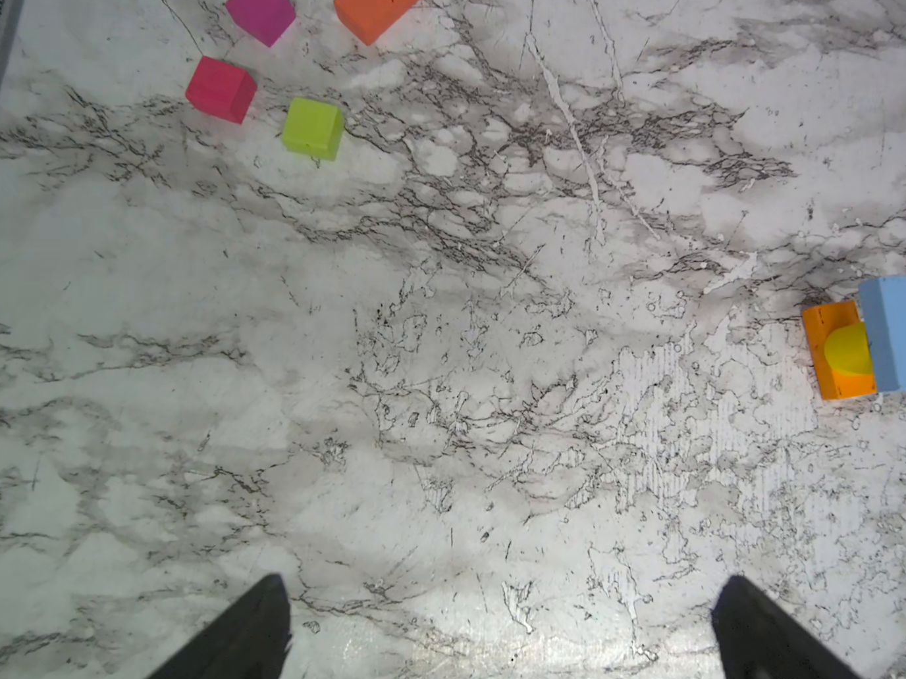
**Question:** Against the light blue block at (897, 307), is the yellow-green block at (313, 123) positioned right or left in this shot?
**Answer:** left

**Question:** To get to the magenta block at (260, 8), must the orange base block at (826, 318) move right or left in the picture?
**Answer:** left

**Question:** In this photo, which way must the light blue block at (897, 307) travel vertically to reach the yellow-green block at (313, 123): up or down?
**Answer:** up

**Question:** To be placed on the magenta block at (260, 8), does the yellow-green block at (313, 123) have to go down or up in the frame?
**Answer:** up

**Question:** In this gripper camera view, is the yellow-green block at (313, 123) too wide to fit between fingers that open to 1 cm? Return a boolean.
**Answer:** true

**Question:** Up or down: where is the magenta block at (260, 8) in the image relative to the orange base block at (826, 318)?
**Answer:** up

